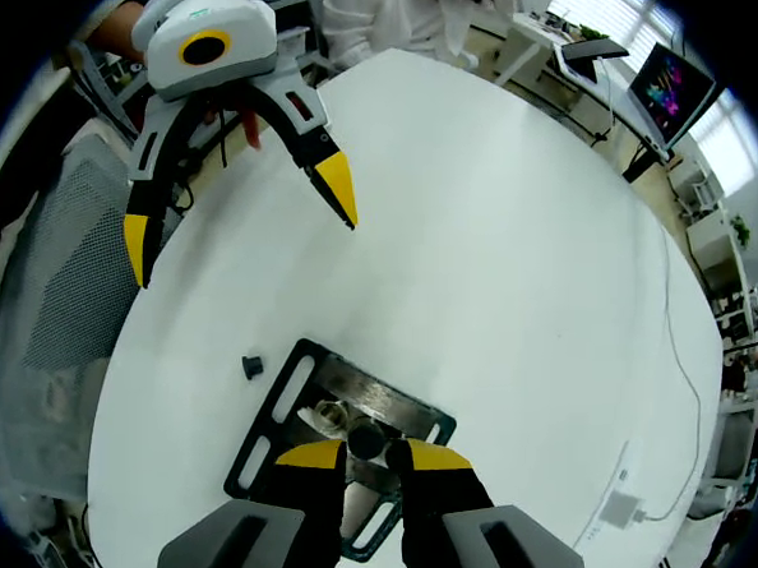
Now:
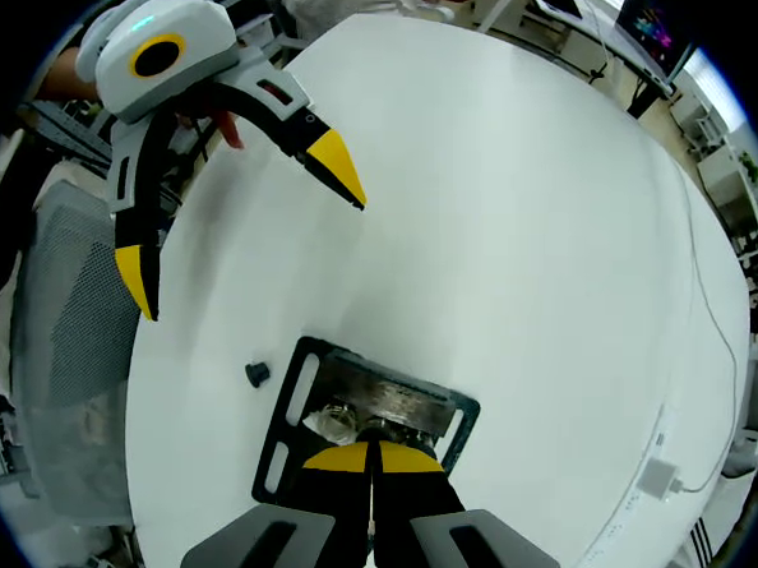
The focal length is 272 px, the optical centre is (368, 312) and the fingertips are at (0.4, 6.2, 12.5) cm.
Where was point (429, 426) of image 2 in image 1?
[414, 431]
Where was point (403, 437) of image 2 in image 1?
[388, 437]
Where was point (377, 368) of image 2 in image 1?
[368, 373]
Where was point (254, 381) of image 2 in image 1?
[248, 372]
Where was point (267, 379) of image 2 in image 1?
[260, 373]
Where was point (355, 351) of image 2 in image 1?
[347, 358]
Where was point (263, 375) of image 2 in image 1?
[257, 369]
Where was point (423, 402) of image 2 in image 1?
[410, 408]
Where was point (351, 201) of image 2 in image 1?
[345, 220]
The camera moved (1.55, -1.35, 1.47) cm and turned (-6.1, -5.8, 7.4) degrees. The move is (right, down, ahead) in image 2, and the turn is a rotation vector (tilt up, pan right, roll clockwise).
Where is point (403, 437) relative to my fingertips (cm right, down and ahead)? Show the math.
Match in image 1: (388, 437)
Lens distortion: small
With the camera's turn undone = (388, 437) rotated by (6.1, 5.8, -7.4) degrees = (428, 400)
Parallax in y = 400 − 437 = -37 px
Pixels from centre = 400 − 312 = 88 px
Depth = (focal length × move down − pixels from centre × move ahead) ÷ parallax = (272 × (-1.35) − 88 × 1.47) ÷ (-37) = (-367.2 − 129.36) ÷ (-37) = -496.56 ÷ (-37) = 13.4 cm
Right of the camera ≈ 1.9 cm
Down from the camera ≈ 6.7 cm
From the fingertips = (right, down, depth) − fingertips = (1.9, 6.7, 13.4) − (0.4, 6.2, 12.5) = (1.5, 0.5, 0.9) cm
Is that point where the fingertips would close? maybe
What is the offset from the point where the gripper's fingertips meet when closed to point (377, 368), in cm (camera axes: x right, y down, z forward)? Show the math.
Match in image 1: (368, 373)
Lens distortion: small
With the camera's turn undone = (368, 373) rotated by (6.1, 5.8, -7.4) degrees = (401, 341)
Parallax in y = 341 − 368 = -27 px
Pixels from centre = 341 − 312 = 29 px
Depth = (focal length × move down − pixels from centre × move ahead) ÷ parallax = (272 × (-1.35) − 29 × 1.47) ÷ (-27) = (-367.2 − 42.63) ÷ (-27) = -409.83 ÷ (-27) = 15.2 cm
Right of the camera = (x − centre x) × depth ÷ focal length = (377 − 368) × 15.2 ÷ 272 = 0.5 cm
Down from the camera = (y − centre y) × depth ÷ focal length = (368 − 312) × 15.2 ÷ 272 = 3.1 cm
From the fingertips = (right, down, depth) − fingertips = (0.5, 3.1, 15.2) − (0.4, 6.2, 12.5) = (0.1, -3.1, 2.7) cm
Is that point where the fingertips would close? no
